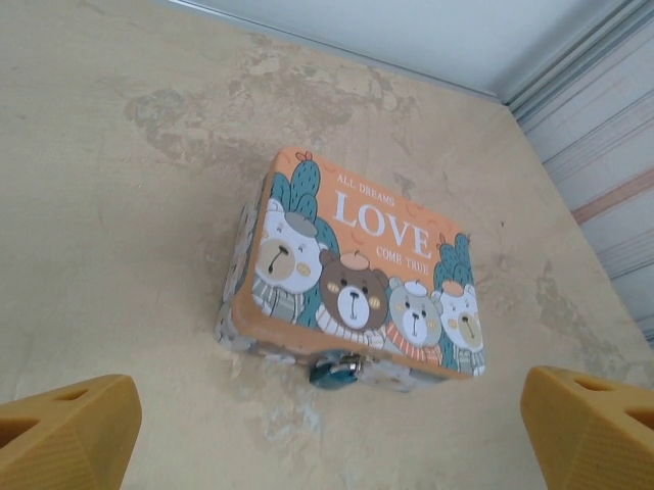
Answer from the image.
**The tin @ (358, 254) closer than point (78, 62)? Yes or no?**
Yes.

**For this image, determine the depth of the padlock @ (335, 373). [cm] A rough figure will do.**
26 cm.

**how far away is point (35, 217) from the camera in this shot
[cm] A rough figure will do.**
24 cm.

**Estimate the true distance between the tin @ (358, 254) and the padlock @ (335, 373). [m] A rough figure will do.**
0.08 m.

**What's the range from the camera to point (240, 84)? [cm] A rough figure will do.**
39 cm.

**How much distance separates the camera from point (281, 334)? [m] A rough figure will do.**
0.23 m.

